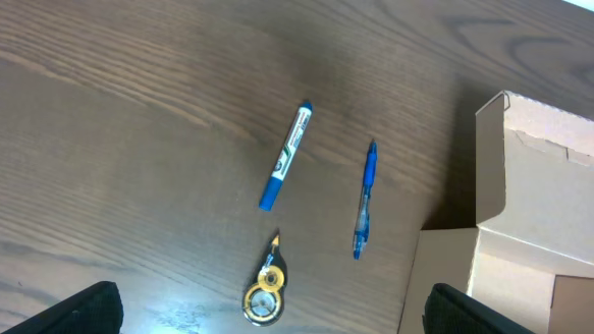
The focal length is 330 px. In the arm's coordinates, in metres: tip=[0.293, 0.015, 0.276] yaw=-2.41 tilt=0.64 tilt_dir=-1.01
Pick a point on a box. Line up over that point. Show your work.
Box: at (499, 260)
Spot straight below the gripper: (237, 256)
Offset right in the image ≈ 0.324 m
Offset up in the image ≈ -0.002 m
Image right, in the arm's axes = (cos(yaw), sin(yaw)) = (cos(-2.41), sin(-2.41)) = (-0.744, -0.668)
Image up, in the arm's axes = (-sin(yaw), cos(yaw)) = (0.668, -0.744)
Move = offset right × image right + offset up × image up = 0.324 × (-0.744, -0.668) + (-0.002) × (0.668, -0.744) = (-0.242, -0.215) m
New position = tip + move = (0.293, 0.015) + (-0.242, -0.215) = (0.051, -0.200) m
Length of the move = √((-0.242)² + (-0.215)²) = 0.324 m
Lined up before moving (within 0.02 m)? 0.324 ≥ 0.02, so no
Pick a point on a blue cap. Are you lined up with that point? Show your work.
Blue cap: at (273, 186)
Spot straight below the gripper: (237, 256)
Offset right in the image ≈ 0.039 m
Offset up in the image ≈ 0.079 m
Image right, in the arm's axes = (cos(yaw), sin(yaw)) = (cos(-2.41), sin(-2.41)) = (-0.744, -0.668)
Image up, in the arm's axes = (-sin(yaw), cos(yaw)) = (0.668, -0.744)
Move = offset right × image right + offset up × image up = 0.039 × (-0.744, -0.668) + 0.079 × (0.668, -0.744) = (0.024, -0.085) m
New position = tip + move = (0.293, 0.015) + (0.024, -0.085) = (0.317, -0.070) m
Length of the move = √(0.024² + (-0.085)²) = 0.088 m
Lined up (within 0.02 m)? 0.088 ≥ 0.02, so no
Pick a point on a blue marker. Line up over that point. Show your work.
Blue marker: at (305, 111)
Spot straight below the gripper: (237, 256)
Offset right in the image ≈ 0.076 m
Offset up in the image ≈ 0.172 m
Image right, in the arm's axes = (cos(yaw), sin(yaw)) = (cos(-2.41), sin(-2.41)) = (-0.744, -0.668)
Image up, in the arm's axes = (-sin(yaw), cos(yaw)) = (0.668, -0.744)
Move = offset right × image right + offset up × image up = 0.076 × (-0.744, -0.668) + 0.172 × (0.668, -0.744) = (0.058, -0.179) m
New position = tip + move = (0.293, 0.015) + (0.058, -0.179) = (0.351, -0.164) m
Length of the move = √(0.058² + (-0.179)²) = 0.188 m
Lined up before moving (within 0.02 m)? 0.188 ≥ 0.02, so no
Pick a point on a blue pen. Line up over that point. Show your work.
Blue pen: at (362, 232)
Spot straight below the gripper: (237, 256)
Offset right in the image ≈ 0.146 m
Offset up in the image ≈ 0.029 m
Image right, in the arm's axes = (cos(yaw), sin(yaw)) = (cos(-2.41), sin(-2.41)) = (-0.744, -0.668)
Image up, in the arm's axes = (-sin(yaw), cos(yaw)) = (0.668, -0.744)
Move = offset right × image right + offset up × image up = 0.146 × (-0.744, -0.668) + 0.029 × (0.668, -0.744) = (-0.089, -0.119) m
New position = tip + move = (0.293, 0.015) + (-0.089, -0.119) = (0.204, -0.104) m
Length of the move = √((-0.089)² + (-0.119)²) = 0.149 m
Lined up before moving (within 0.02 m)? 0.149 ≥ 0.02, so no
